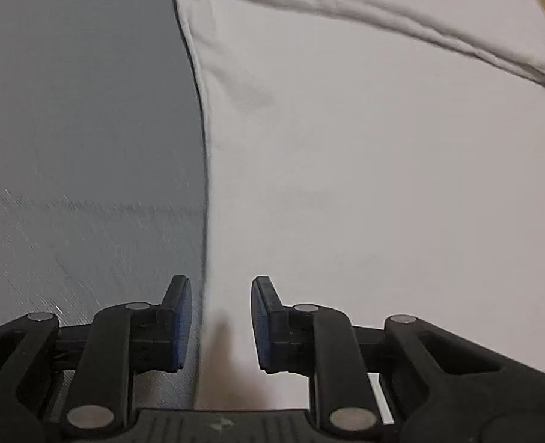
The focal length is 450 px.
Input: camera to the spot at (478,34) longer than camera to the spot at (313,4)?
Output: yes
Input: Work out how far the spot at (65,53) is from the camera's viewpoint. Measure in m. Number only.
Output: 0.244
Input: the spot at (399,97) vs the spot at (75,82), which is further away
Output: spot at (399,97)
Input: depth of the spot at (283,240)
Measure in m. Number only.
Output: 0.255
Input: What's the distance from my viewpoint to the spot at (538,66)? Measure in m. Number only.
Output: 0.422
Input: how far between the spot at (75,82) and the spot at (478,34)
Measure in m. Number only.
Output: 0.376
